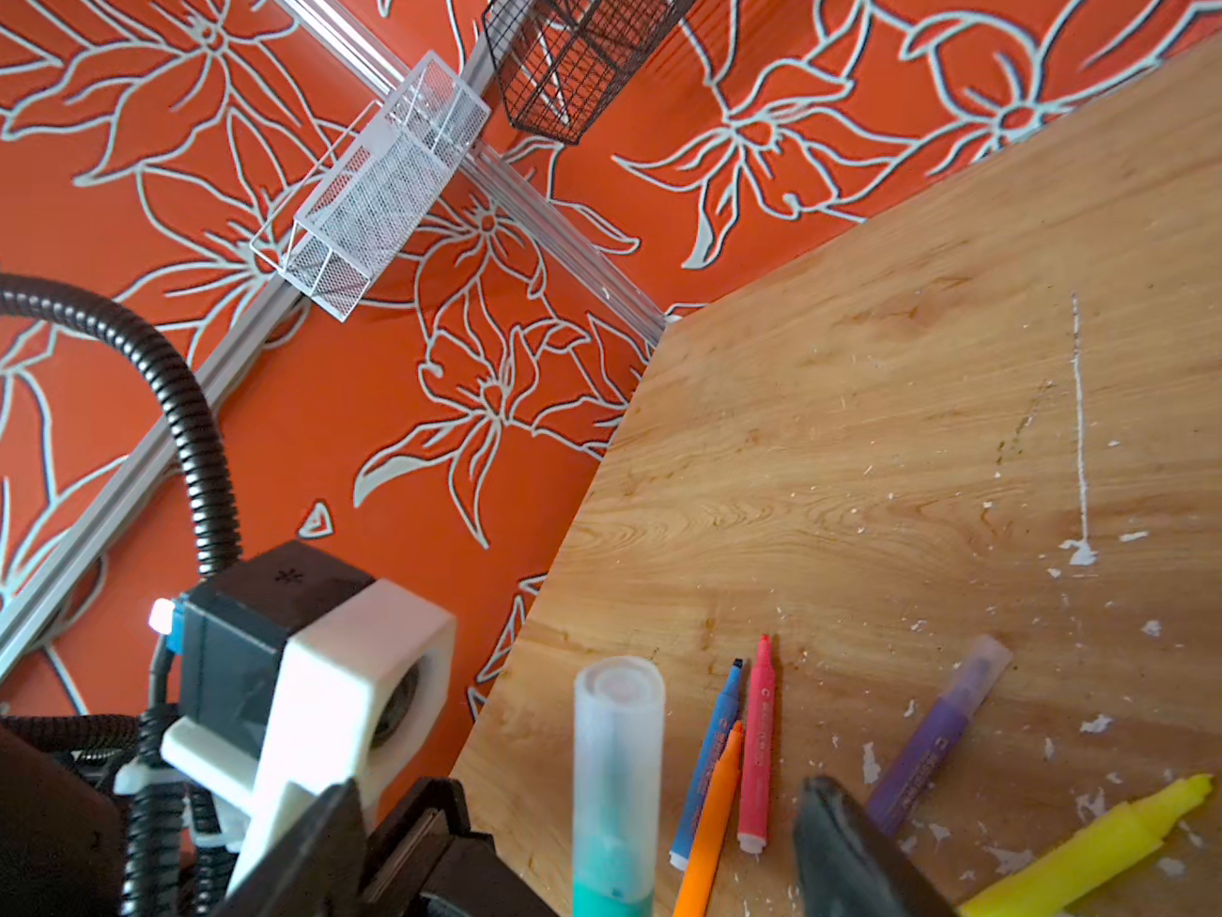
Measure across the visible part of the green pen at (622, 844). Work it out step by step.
Physical size ≈ 1.4 cm
Edges: (573, 843), (657, 845)
Apparent size = √((657 - 573)² + (845 - 843)²) = 84 px
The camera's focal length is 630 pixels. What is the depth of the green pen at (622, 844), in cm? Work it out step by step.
Distance = focal length × physical size / apparent size = 630 × 1.4 / 84 = 10.5 cm
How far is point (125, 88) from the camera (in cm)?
66.9
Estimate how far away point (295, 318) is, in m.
0.72
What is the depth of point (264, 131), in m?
0.73
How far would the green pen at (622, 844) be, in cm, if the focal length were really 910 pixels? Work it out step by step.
Distance = focal length × physical size / apparent size = 910 × 1.4 / 84 = 15.2 cm
